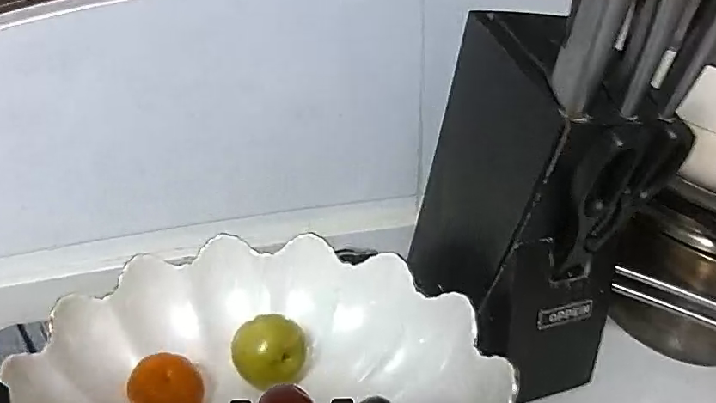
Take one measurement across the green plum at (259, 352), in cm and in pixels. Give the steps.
Physical span ≈ 4.8 cm
Edge pixels: (232, 360), (305, 340)
Apparent span = sqrt((305 - 232)^2 + (360 - 340)^2) = 76 px
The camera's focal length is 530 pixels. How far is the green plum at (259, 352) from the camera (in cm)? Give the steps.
Distance from the camera = focal length * physical span / apparent span = 530 * 4.8 / 76 = 33.5 cm
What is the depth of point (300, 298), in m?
0.37
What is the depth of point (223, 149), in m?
0.40
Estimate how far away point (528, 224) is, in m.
0.26
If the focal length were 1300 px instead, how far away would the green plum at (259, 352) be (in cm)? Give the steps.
Distance from the camera = focal length * physical span / apparent span = 1300 * 4.8 / 76 = 82.1 cm
